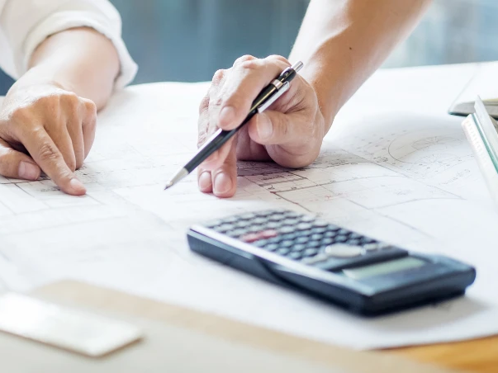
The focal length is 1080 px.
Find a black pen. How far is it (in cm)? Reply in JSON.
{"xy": [226, 134], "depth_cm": 73.3}
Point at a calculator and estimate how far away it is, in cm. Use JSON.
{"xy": [331, 262], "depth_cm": 56.0}
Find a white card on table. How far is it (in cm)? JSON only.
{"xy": [54, 323], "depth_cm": 49.5}
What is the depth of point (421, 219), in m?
0.67
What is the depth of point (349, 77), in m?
0.89
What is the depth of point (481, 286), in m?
0.57
